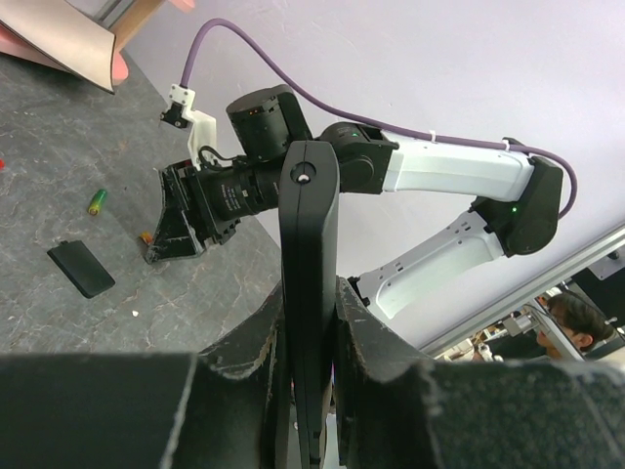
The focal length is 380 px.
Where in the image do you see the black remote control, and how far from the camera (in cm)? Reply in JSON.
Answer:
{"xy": [309, 282], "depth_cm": 8.8}

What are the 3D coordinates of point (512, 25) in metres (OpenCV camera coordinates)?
(0.368, -0.398, 0.720)

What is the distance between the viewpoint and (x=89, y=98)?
56.5 cm

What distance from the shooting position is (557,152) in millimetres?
762

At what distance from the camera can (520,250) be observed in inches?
19.12

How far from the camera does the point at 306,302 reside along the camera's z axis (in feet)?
0.300

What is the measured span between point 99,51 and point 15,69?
139 mm

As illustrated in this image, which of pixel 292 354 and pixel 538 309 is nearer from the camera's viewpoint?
pixel 292 354

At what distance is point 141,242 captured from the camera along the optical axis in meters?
0.460

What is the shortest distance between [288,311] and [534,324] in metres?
1.108

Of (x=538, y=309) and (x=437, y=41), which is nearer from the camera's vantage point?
(x=437, y=41)

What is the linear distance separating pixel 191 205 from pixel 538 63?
70.8 centimetres

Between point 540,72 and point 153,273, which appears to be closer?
point 153,273

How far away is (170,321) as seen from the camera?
419 millimetres

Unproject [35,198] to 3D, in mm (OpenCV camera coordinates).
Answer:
(-276, -36, 369)

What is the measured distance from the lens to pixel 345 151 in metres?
0.381

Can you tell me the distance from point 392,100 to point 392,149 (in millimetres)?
445

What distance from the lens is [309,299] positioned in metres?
0.091
